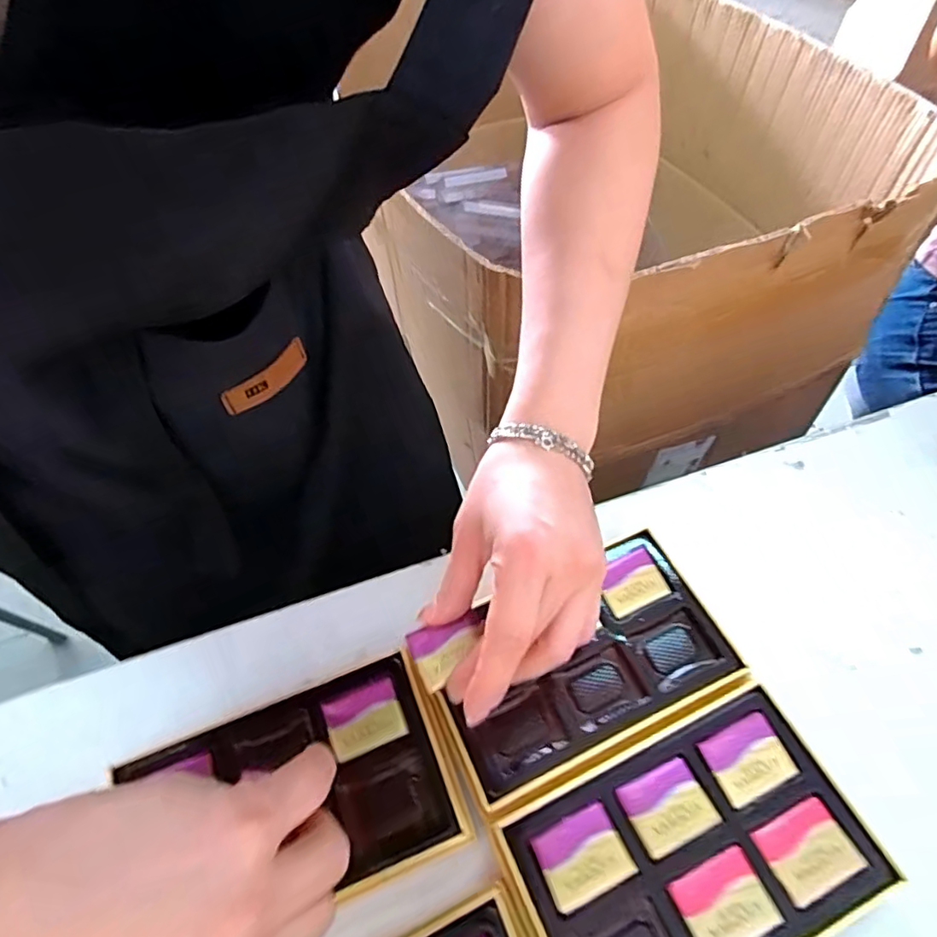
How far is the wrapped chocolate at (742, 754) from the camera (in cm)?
29.3
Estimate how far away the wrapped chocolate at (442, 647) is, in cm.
29.6
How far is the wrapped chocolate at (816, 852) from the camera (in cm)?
27.1
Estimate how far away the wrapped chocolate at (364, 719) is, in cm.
31.1
